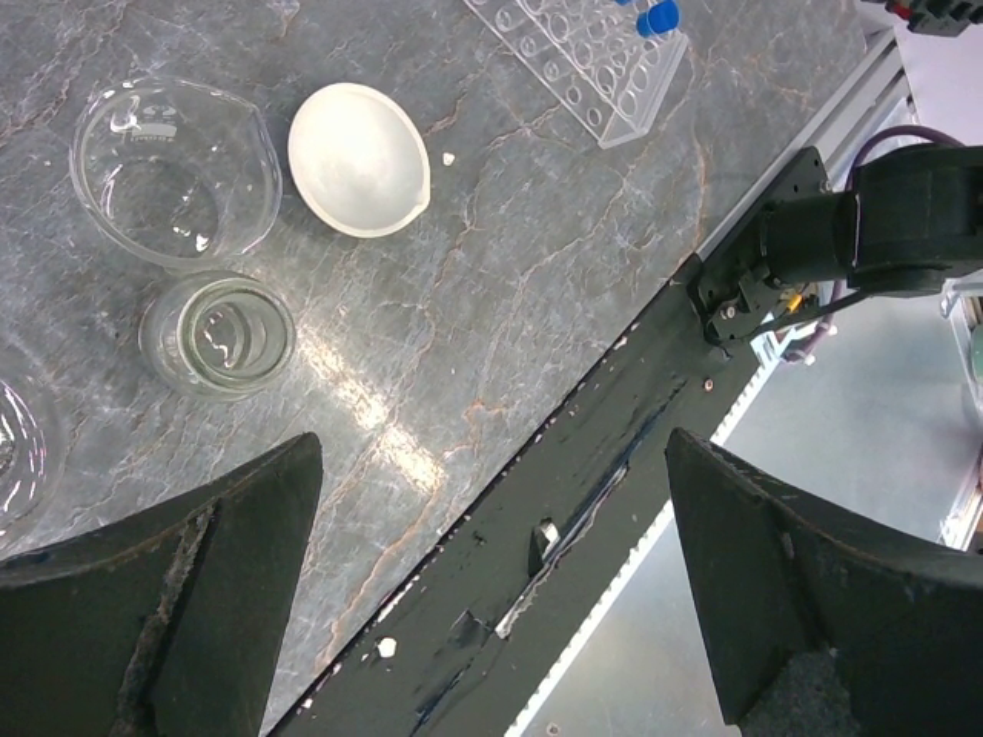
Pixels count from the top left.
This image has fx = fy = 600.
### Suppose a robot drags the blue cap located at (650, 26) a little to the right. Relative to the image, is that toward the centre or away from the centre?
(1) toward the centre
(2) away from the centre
(2) away from the centre

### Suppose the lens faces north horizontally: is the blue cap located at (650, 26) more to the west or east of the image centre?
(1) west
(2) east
(2) east

